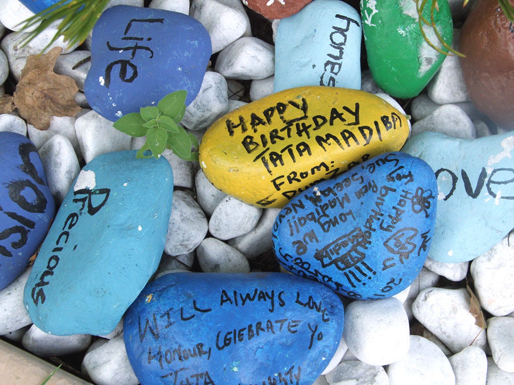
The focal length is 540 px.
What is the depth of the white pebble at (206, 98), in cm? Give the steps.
Edge pixels: (222, 75), (191, 130)
True span ~ 6.6 cm
Apparent span = sqrt((222 - 191)**2 + (130 - 75)**2) = 63 px
Distance = focal length * true span / apparent span = 540 * 6.6 / 63 = 56.6 cm
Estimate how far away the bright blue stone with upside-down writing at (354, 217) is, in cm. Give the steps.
Edge pixels: (273, 225), (435, 225)
True span ~ 14.5 cm
Apparent span = 435 - 273 = 162 px
Distance = focal length * true span / apparent span = 540 * 14.5 / 162 = 48.3 cm
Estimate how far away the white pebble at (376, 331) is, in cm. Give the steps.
Edge pixels: (376, 299), (376, 365)
True span ~ 6.0 cm
Apparent span = 365 - 299 = 66 px
Distance = focal length * true span / apparent span = 540 * 6.0 / 66 = 49.1 cm
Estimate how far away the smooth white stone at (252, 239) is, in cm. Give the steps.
Edge pixels: (235, 248), (280, 209)
True span ~ 6.2 cm
Apparent span = sqrt((280 - 235)**2 + (248 - 209)**2) = 60 px
Distance = focal length * true span / apparent span = 540 * 6.2 / 60 = 55.8 cm
